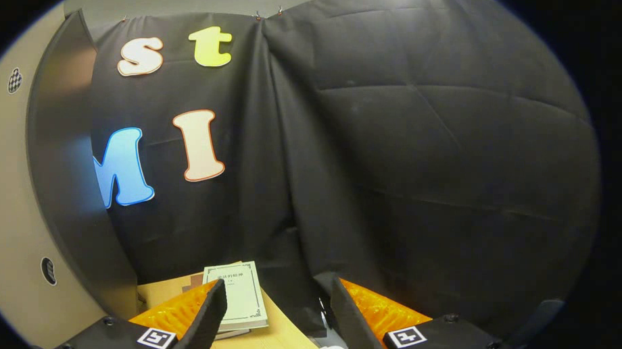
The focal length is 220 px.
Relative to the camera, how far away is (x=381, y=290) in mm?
687

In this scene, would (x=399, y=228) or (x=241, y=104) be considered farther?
(x=241, y=104)

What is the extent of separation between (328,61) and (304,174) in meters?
0.49

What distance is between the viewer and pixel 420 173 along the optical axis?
589mm

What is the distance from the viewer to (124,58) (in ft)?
1.54

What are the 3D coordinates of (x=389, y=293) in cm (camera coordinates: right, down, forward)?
(32.0, 49.2, 66.4)

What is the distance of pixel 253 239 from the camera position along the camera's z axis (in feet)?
2.90

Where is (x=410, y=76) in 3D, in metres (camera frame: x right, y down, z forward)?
(0.325, -0.353, 0.567)

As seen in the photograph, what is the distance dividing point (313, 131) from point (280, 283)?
30.56 inches

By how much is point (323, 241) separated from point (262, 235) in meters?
0.28

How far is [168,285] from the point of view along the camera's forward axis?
0.56m

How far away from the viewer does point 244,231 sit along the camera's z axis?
0.88 m

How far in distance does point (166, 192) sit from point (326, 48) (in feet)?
2.84

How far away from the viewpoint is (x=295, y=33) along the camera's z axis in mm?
763

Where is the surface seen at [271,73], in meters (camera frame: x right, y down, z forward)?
(-0.154, -0.507, 0.846)

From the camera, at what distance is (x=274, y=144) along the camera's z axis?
853 mm

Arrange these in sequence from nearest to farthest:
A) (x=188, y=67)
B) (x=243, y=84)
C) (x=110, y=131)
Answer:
1. (x=110, y=131)
2. (x=188, y=67)
3. (x=243, y=84)

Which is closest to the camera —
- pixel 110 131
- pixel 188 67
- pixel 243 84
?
pixel 110 131

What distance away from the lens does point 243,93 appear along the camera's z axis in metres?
0.86

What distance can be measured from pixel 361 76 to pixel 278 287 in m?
1.05

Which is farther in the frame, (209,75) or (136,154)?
(209,75)

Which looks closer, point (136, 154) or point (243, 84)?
point (136, 154)

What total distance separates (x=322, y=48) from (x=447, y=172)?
2.153 feet
